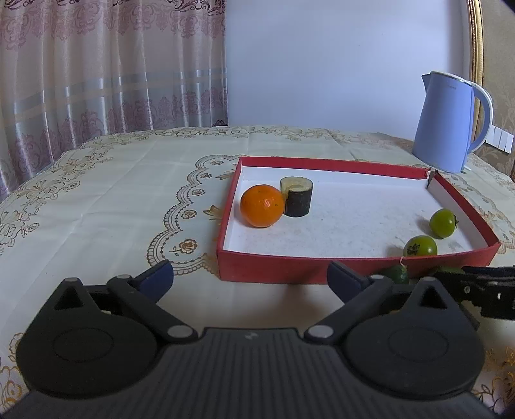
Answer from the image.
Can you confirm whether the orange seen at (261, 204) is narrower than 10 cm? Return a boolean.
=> True
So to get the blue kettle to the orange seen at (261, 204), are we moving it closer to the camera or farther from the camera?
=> closer
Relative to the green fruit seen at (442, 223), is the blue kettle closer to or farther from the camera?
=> farther
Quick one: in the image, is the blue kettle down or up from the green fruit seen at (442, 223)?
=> up
